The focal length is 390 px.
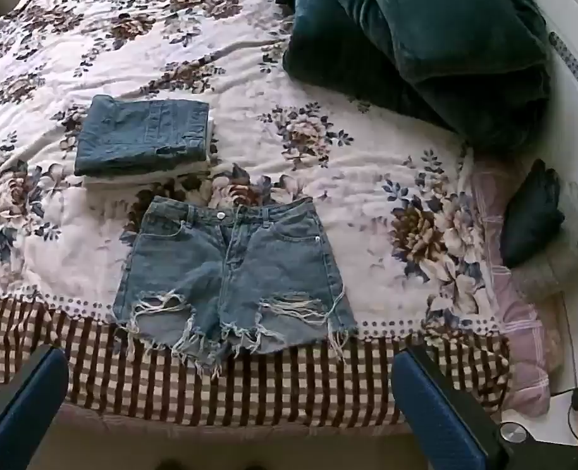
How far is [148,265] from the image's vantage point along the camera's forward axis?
79.5 cm

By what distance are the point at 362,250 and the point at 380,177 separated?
220mm

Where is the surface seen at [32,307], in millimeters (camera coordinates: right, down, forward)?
(-555, 160, 709)

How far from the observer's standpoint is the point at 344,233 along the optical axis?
0.893 metres

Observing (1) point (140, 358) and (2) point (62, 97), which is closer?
(1) point (140, 358)

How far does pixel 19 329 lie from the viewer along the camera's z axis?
2.227 ft

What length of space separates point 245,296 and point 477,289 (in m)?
0.549

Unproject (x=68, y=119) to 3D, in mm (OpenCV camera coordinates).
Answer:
(-630, -343, 969)

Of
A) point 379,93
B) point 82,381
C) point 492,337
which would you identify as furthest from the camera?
point 379,93

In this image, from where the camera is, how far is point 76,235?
32.07 inches

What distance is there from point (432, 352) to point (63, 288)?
0.820 meters

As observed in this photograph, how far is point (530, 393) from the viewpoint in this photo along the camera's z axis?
762 millimetres

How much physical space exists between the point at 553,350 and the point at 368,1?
1.062 meters

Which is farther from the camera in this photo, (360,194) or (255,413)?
(360,194)

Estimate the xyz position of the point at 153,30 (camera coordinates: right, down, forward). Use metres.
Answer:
(-0.453, -0.734, 1.187)

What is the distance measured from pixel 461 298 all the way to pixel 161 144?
785mm

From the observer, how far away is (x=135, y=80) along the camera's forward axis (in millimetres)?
1065

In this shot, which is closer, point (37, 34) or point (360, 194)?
point (360, 194)

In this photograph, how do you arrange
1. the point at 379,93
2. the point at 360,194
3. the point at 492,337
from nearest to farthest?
the point at 492,337
the point at 360,194
the point at 379,93

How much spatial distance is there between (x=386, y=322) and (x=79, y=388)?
2.139 ft

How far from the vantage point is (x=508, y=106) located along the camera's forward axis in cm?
93.7

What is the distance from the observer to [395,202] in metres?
0.951

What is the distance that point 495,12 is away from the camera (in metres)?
0.823
